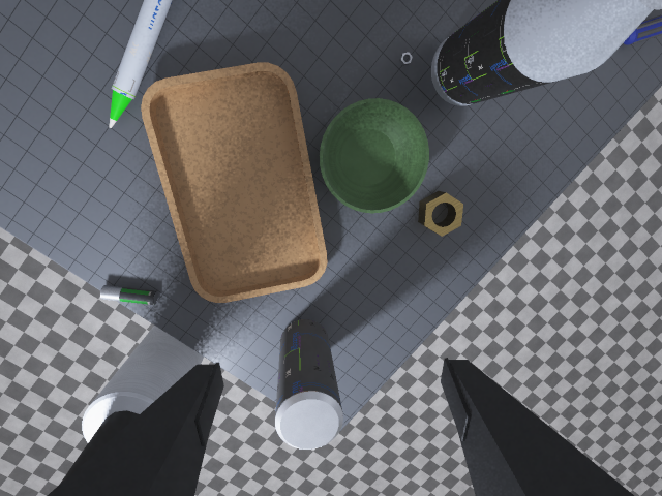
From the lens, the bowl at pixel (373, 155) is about 0.36 metres away.
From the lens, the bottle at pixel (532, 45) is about 0.21 metres away.
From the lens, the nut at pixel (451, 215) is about 0.38 metres away.
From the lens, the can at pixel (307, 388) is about 0.28 metres away.
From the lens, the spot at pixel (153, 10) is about 0.30 metres away.
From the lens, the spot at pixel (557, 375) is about 1.44 metres away.
